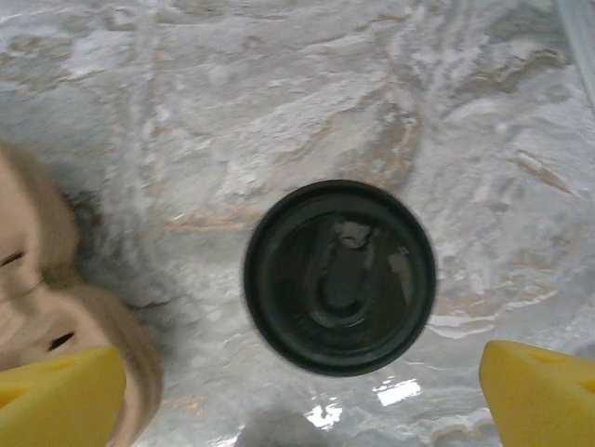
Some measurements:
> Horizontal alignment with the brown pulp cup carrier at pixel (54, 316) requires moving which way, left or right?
Left
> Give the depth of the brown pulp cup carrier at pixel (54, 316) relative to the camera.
215 mm
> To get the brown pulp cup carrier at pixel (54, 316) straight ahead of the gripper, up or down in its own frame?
Down
